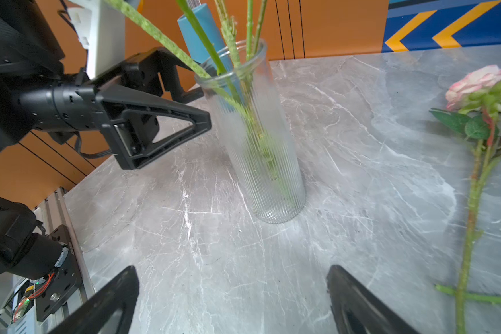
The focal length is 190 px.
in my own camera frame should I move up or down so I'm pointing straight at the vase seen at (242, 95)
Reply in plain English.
To point straight at the vase seen at (242, 95), the robot's hand shifts in its camera picture up.

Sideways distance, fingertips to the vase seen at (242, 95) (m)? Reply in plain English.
The sideways correction needed to align the end effector with the vase seen at (242, 95) is 0.010 m right.

